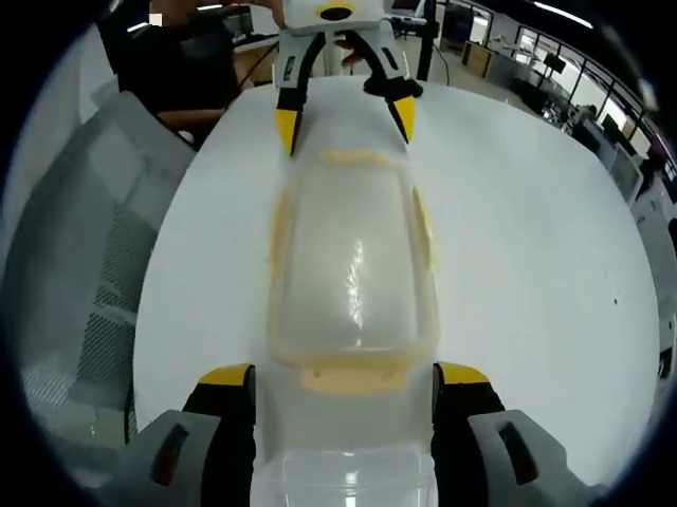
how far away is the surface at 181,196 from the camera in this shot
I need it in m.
0.205m.
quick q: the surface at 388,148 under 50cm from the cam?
Yes.
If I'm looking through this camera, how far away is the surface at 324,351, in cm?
13.7cm.
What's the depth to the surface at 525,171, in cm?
22.0cm.
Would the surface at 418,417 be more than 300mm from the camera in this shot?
No.
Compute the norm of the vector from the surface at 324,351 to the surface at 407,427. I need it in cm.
7.9cm.
